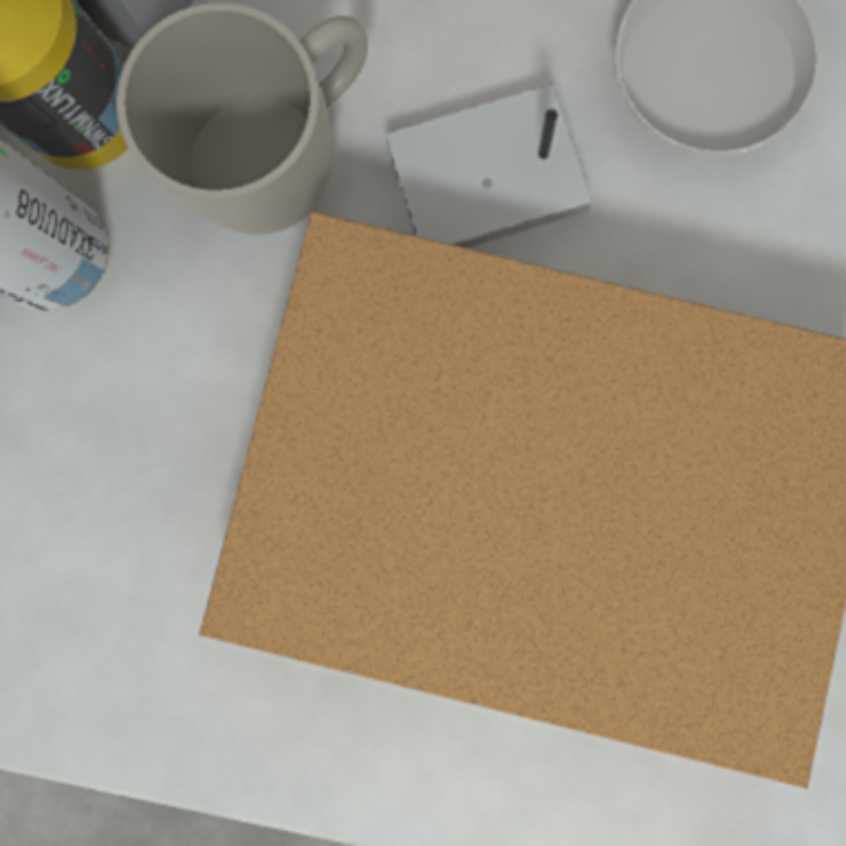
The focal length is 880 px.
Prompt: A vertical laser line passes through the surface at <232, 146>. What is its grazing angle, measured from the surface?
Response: 90 deg

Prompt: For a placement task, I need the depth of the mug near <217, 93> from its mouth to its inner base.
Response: 2.5 inches

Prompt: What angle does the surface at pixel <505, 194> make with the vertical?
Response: 90 deg

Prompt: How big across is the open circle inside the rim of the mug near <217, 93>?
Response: 2.7 inches

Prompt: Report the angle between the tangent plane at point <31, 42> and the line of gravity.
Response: 33 deg

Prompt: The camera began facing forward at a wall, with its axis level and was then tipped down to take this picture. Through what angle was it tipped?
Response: 84 deg

